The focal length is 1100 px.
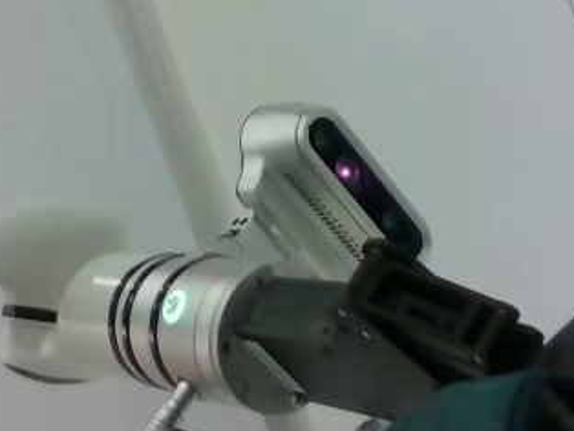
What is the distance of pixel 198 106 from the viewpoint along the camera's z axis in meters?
1.302

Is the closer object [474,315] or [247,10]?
[474,315]

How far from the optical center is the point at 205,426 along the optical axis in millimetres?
1412

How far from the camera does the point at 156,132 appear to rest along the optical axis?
144.6cm

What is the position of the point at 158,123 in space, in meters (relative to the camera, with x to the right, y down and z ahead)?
(-0.169, -0.121, 1.446)

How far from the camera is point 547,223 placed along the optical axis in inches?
31.68

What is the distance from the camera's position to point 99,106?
1447 mm

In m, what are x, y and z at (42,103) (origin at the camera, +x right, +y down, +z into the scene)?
(-0.321, -0.148, 1.446)

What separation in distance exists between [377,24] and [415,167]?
0.402 ft

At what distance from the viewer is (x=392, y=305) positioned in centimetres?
41.5

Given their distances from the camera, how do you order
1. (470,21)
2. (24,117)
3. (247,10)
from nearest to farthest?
(470,21)
(247,10)
(24,117)

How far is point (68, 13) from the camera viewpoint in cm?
145.8

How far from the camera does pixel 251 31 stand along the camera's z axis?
111.2cm

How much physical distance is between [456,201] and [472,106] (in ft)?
0.299

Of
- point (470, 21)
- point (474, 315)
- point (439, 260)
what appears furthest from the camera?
point (439, 260)

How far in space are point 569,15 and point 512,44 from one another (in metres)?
0.061

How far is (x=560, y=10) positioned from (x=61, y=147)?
860 millimetres

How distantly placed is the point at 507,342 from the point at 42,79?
1146 millimetres

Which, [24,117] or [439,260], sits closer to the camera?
[439,260]

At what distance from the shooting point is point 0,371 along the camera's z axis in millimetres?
1424

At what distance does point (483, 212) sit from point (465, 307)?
1.541 feet

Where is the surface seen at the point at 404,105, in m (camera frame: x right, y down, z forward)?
(0.097, -0.091, 0.910)

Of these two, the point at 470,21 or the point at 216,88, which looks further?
the point at 216,88
